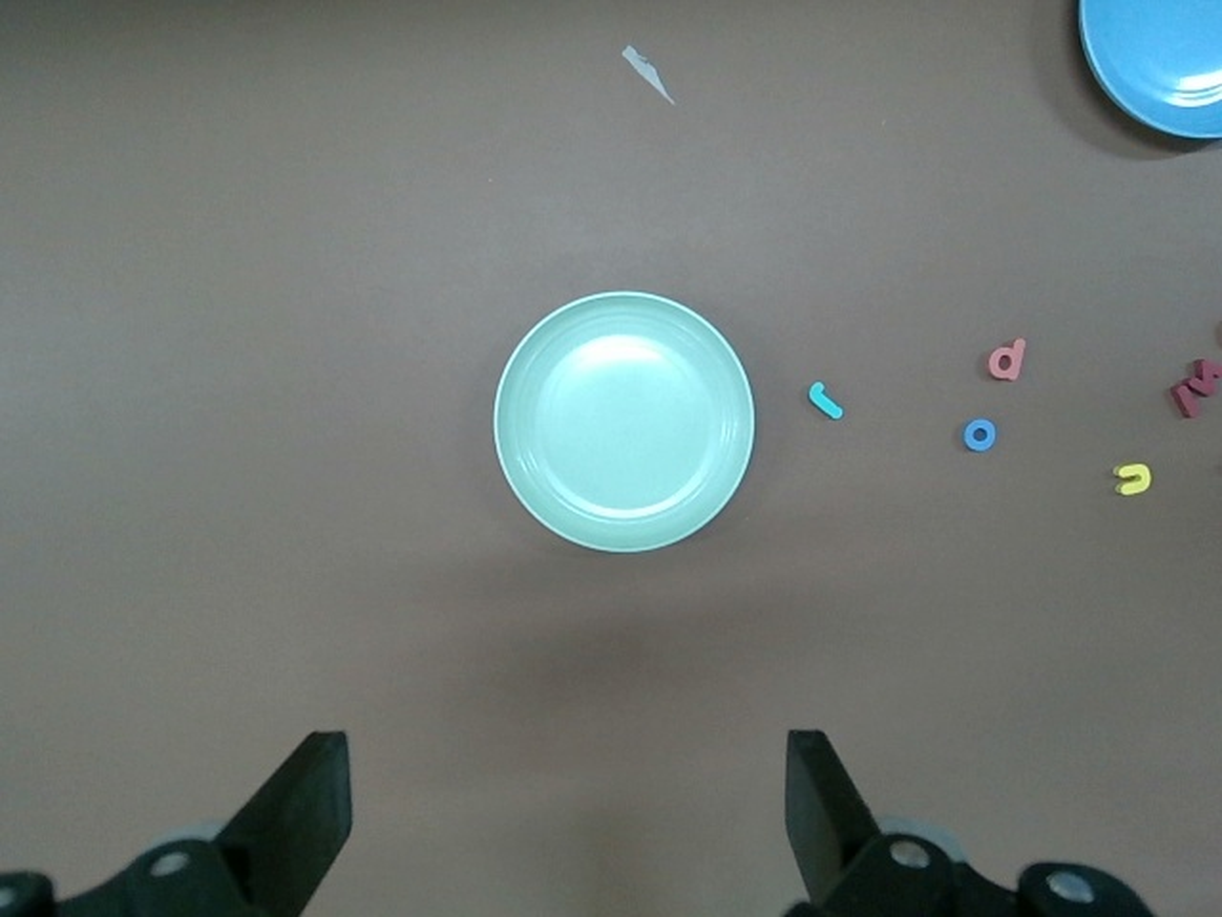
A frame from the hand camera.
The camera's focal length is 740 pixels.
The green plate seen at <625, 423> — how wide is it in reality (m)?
About 0.198 m, judging by the image.
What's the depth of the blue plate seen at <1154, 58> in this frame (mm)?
That's 545 mm.
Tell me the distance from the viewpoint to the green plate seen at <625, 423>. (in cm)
Its depth is about 58.2 cm.
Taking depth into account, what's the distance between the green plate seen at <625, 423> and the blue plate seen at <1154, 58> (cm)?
Best guess: 47.6 cm.
